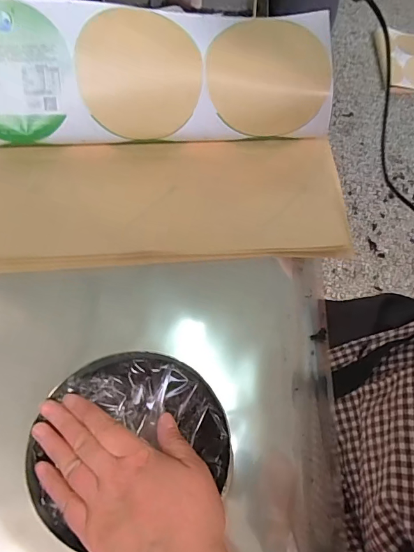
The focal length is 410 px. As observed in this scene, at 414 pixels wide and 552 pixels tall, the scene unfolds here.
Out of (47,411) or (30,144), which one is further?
(30,144)

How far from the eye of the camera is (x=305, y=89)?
545mm

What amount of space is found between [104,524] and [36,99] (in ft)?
1.595

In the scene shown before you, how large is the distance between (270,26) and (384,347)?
1.360ft

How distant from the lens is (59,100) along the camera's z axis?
541mm

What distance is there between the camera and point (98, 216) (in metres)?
0.512

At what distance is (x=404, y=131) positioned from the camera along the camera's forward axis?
1.455 m

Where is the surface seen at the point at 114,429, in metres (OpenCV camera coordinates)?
(-0.076, 0.127, 0.337)

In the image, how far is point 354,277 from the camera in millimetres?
1180

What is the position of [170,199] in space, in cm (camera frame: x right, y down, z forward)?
(-4.5, -9.4, 52.8)

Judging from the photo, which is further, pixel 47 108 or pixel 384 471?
pixel 47 108

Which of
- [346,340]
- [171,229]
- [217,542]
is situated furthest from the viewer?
[171,229]

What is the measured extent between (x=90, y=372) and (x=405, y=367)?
300 mm

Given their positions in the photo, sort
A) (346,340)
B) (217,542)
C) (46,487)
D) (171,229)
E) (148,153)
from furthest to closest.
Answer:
(148,153) > (171,229) > (346,340) > (46,487) > (217,542)

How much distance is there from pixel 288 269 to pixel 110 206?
9.11 inches

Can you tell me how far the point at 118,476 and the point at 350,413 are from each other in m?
0.242

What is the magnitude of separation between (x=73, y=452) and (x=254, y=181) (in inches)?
14.80

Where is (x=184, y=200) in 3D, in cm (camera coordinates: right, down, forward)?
(-2.7, -9.2, 52.5)

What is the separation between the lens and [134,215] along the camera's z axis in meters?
0.513

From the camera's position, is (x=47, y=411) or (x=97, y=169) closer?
(x=47, y=411)

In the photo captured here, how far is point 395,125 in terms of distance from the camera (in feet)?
4.829

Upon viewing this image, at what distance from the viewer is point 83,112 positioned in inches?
21.48

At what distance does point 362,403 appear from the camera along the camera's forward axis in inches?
16.00
